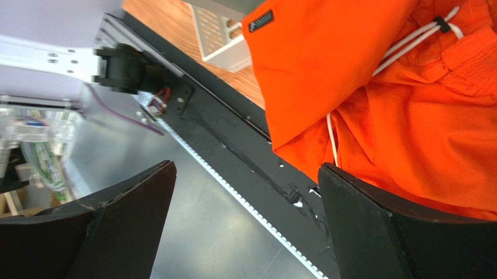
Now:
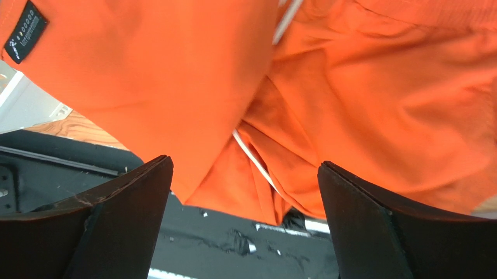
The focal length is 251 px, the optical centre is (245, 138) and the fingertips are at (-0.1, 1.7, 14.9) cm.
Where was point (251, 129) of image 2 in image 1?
[339, 118]
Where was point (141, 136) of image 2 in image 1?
[276, 92]
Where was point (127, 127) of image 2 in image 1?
[271, 84]
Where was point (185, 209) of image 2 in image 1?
[271, 155]
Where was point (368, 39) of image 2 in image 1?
[448, 91]
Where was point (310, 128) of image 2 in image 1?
[378, 132]
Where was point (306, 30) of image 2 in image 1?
[402, 69]
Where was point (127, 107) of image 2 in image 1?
[279, 72]
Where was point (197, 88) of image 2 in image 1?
[320, 76]
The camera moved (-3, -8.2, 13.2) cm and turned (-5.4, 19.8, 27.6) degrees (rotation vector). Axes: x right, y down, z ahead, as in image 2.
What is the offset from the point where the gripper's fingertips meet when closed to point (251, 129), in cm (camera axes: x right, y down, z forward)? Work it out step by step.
In image 1: (339, 118)
Lens distortion: small
Without the rotation = (339, 118) rotated by (5.4, -19.8, -27.6) degrees = (228, 77)
Shift in y = 77 - 129 = -52 px
Pixels from centre = 77 - 138 = -61 px
Depth = (focal length * move down - pixels from centre * move ahead) / shift = (251 * (-8.2) - (-61) * 13.2) / (-52) = (-2058.2 - (-805.2)) / (-52) = -1253 / (-52) = 24.1 cm
Right of the camera = (x - centre x) * depth / focal length = (251 - 245) * 24.1 / 251 = 0.6 cm
Down from the camera = (y - centre y) * depth / focal length = (129 - 138) * 24.1 / 251 = -0.9 cm
From the fingertips = (right, down, depth) - fingertips = (0.6, -0.9, 24.1) - (-0.1, 1.7, 14.9) = (0.7, -2.6, 9.2) cm
Between the fingers? no
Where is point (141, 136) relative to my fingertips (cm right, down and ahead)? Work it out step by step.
In image 1: (276, 92)
Lens distortion: small
Without the rotation = (276, 92) rotated by (5.4, -19.8, -27.6) degrees = (159, 77)
Shift in y = 77 - 136 = -59 px
Pixels from centre = 77 - 138 = -61 px
Depth = (focal length * move down - pixels from centre * move ahead) / shift = (251 * (-8.2) - (-61) * 13.2) / (-59) = (-2058.2 - (-805.2)) / (-59) = -1253 / (-59) = 21.2 cm
Right of the camera = (x - centre x) * depth / focal length = (141 - 245) * 21.2 / 251 = -8.8 cm
Down from the camera = (y - centre y) * depth / focal length = (136 - 138) * 21.2 / 251 = -0.2 cm
From the fingertips = (right, down, depth) - fingertips = (-8.8, -0.2, 21.2) - (-0.1, 1.7, 14.9) = (-8.7, -1.9, 6.3) cm
Between the fingers? no
